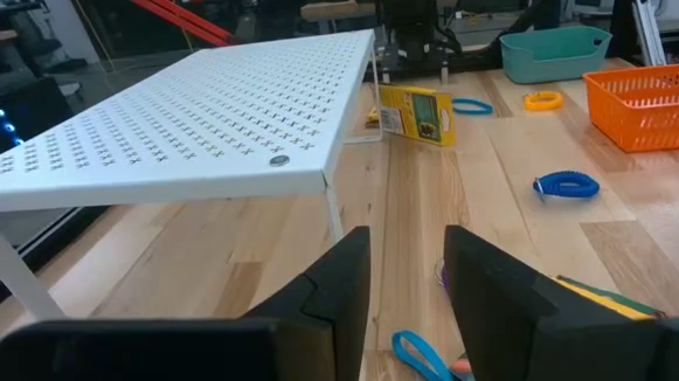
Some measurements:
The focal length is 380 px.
**Question:** Compute the lateral displacement of the orange basket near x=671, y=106 from the center of the fingertips.
**Answer:** right 26.8 centimetres

**Question:** Quick one: fingertip distance to the yellow-green crayon box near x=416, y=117?
**Answer:** 37.2 centimetres

**Question:** What is the depth gap between the gripper fingertips and the orange basket, along the approach direction only?
**Answer:** 25.9 centimetres

